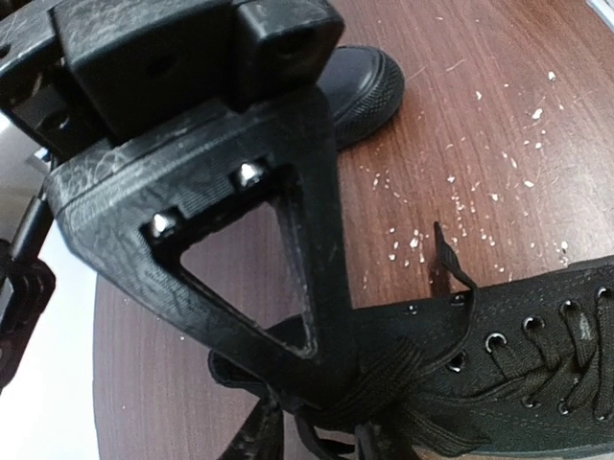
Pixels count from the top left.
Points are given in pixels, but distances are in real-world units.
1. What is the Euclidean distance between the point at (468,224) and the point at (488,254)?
2.1 cm
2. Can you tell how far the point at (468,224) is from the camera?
16.7 cm
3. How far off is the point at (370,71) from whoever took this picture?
18.2 cm
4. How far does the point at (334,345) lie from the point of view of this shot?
8.2 cm
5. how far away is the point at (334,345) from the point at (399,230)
12.2 cm
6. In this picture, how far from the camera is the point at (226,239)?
27.7 cm
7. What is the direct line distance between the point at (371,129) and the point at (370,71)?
3.9 cm
